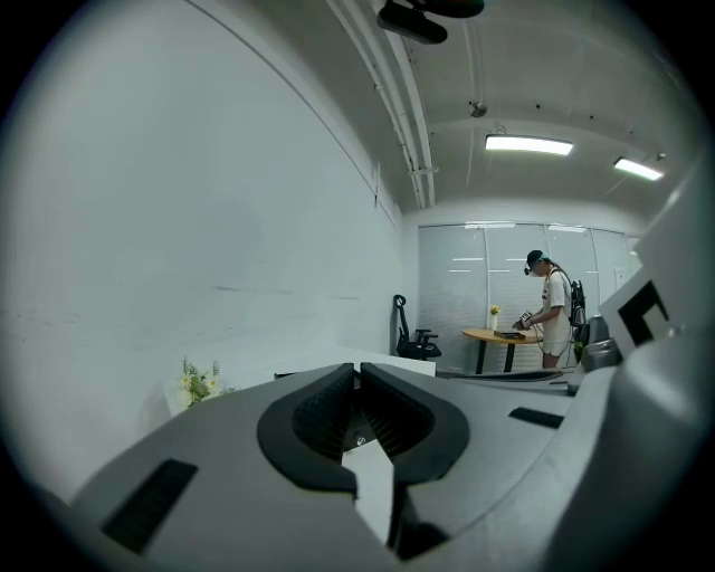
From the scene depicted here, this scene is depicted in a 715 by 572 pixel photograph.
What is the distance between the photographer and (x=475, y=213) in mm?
2268

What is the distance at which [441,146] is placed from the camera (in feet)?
6.653

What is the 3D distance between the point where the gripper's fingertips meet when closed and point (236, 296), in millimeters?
518

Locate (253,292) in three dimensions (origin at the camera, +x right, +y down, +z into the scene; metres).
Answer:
(-0.346, 0.027, 0.513)

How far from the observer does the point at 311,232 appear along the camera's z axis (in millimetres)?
773

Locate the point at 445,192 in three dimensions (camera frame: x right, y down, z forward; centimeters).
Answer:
(150.7, -156.0, 248.2)

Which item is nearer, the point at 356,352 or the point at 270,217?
the point at 270,217

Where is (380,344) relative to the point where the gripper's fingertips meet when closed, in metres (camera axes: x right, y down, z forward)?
(0.254, 0.616, 1.683)

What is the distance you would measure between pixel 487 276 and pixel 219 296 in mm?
2937

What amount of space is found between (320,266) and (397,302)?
5.596 feet

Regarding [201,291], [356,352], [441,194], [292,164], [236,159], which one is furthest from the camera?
[441,194]

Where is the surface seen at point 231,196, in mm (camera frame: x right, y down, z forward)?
(-389, -275, 422)

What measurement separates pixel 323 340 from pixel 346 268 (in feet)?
1.547

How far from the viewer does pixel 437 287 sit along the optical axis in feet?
8.095

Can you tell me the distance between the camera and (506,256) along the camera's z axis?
204.7 cm

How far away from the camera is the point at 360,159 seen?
1249mm

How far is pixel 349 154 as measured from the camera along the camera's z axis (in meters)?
1.074

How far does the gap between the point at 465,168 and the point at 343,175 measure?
272.5cm

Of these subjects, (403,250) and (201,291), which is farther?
(403,250)

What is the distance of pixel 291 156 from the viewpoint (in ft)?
2.019

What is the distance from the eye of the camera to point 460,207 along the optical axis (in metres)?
2.368

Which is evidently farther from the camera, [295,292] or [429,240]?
[429,240]

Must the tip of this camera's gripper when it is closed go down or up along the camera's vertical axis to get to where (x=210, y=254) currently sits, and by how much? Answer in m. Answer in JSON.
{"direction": "up", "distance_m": 0.138}

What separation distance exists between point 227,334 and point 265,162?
0.619 m

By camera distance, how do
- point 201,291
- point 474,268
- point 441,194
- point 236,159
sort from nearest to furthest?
point 201,291, point 236,159, point 474,268, point 441,194

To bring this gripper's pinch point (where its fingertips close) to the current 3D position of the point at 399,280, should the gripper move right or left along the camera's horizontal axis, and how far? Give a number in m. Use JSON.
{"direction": "right", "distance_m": 0.637}

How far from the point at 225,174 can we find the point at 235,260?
27.5cm
